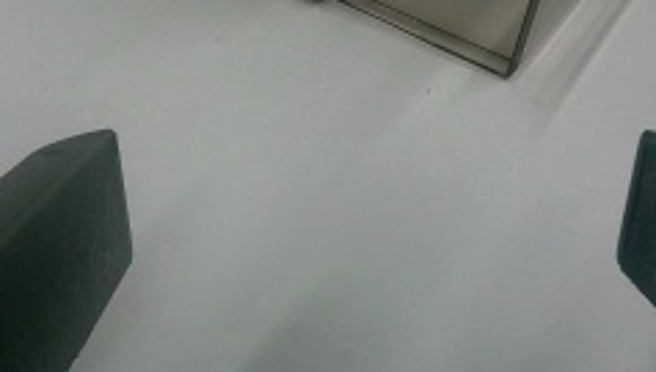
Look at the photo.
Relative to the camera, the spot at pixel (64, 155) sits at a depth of 0.085 m.
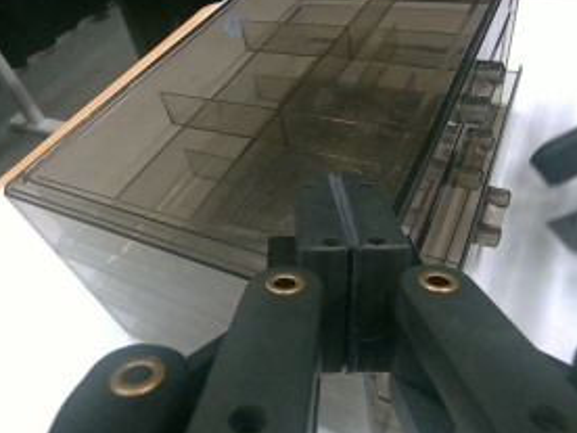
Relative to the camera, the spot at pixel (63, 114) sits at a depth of 1.841 m.
